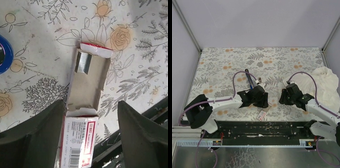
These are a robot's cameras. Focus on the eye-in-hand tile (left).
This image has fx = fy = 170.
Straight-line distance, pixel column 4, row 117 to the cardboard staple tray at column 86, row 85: 9.0cm.
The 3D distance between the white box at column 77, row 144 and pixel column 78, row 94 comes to 5.6cm.
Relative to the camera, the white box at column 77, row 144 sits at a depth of 19.7cm.
